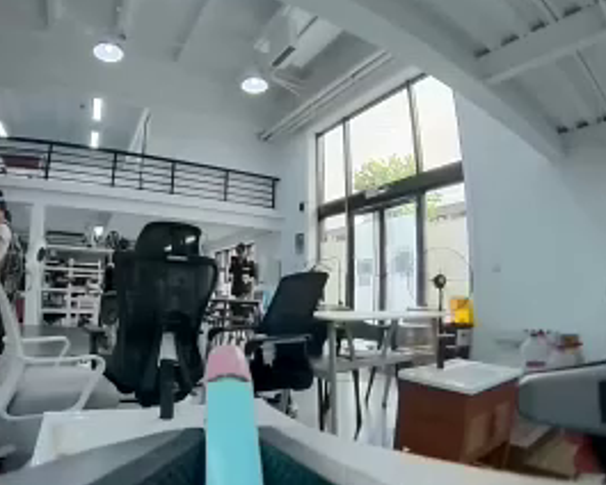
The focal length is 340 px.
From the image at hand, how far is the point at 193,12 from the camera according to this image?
4.794m

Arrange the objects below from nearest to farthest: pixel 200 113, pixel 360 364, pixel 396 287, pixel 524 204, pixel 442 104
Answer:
pixel 360 364 < pixel 524 204 < pixel 442 104 < pixel 396 287 < pixel 200 113

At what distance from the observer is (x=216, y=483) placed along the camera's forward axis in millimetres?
81

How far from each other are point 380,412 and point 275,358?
1.180 meters

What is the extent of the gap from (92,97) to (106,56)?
2.809 ft

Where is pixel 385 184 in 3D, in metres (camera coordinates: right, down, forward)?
(1.299, -0.906, 5.484)

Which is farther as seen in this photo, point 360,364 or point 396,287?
point 396,287

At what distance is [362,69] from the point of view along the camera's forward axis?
4977 millimetres

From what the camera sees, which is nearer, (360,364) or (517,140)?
(360,364)

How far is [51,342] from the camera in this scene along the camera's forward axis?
1.313 m

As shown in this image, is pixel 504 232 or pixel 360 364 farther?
pixel 504 232

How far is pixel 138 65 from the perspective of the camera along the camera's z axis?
17.899 feet

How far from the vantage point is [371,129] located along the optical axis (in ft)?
18.767

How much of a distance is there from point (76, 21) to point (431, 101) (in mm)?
6019

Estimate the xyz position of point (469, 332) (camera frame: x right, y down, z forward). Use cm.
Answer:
(200.8, 104.5, 402.6)

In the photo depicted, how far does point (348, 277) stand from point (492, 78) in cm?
407.7

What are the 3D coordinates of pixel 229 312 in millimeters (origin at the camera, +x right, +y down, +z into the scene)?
(-1025, 1011, 4809)

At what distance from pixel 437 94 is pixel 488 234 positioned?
6.886ft

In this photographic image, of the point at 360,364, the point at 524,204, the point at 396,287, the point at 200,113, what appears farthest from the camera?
the point at 200,113

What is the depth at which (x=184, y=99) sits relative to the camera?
604.3cm

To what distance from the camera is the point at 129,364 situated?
1.312 m

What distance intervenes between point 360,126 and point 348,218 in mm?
1587

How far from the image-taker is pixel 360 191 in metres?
5.885
